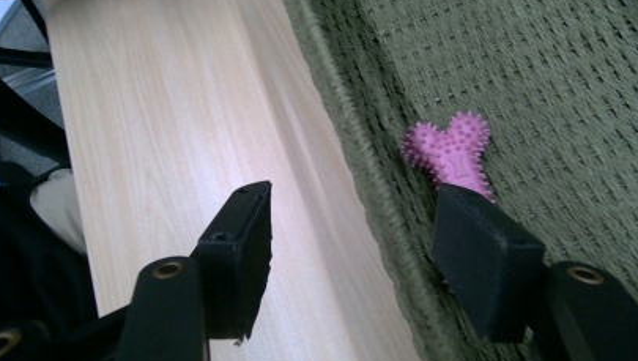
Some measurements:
Is the surface at <229, 265> located more distant from the camera compared to the pink toy at <454, 152>? Answer yes or no.
no
Distance, the surface at <52, 13> to the pink toy at <454, 152>?
~17.0 in
Please tell me whether the surface at <594, 245> or the surface at <33, 33> is farther from the camera.
the surface at <33, 33>
Ranking the surface at <319, 44> and the surface at <370, 292> by distance from the camera, which comes out farther?
the surface at <370, 292>
camera to the surface at <52, 13> distance pls
~14.4 in
Please tell me the depth of the surface at <170, 98> as seen from the camera.
~12.2 in
